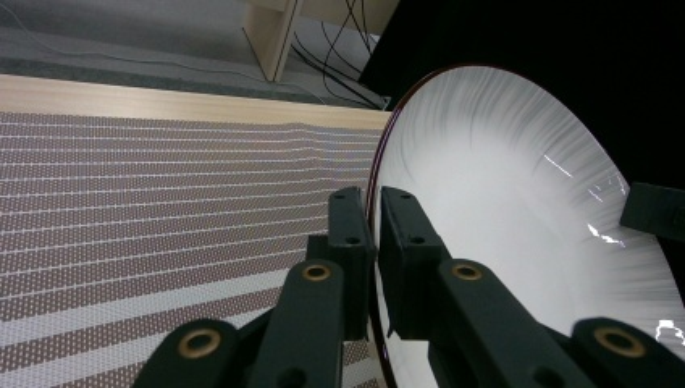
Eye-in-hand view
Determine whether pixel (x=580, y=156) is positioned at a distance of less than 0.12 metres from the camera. nope
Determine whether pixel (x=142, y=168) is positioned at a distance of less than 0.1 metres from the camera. nope
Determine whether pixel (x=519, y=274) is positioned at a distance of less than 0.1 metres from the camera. nope
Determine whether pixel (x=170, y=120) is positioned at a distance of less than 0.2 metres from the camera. nope
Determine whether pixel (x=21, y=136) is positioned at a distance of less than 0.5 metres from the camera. yep
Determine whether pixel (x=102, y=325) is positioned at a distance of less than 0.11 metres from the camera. nope
